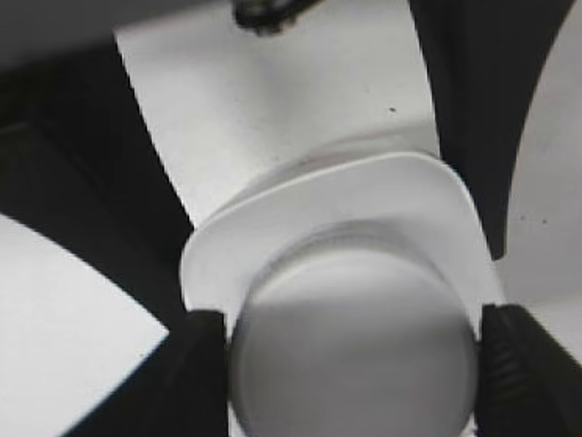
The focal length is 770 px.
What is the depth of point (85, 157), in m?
0.126
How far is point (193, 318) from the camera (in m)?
0.112
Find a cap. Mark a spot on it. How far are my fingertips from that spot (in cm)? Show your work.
Where the fingertips would meet: pixel (356, 367), depth ~ 12.1 cm
Cap: pixel (349, 392), depth ~ 11.8 cm
Ahead = object depth - fingertip depth = 11.8 - 12.1 = -0.3 cm
Right of the fingertips ~ -0.1 cm
Down from the fingertips ~ 0.3 cm
Distance = sqrt(ahead**2 + right**2 + down**2) = sqrt((-0.3)**2 + (-0.1)**2 + 0.3**2) = 0.4 cm
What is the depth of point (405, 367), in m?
0.119
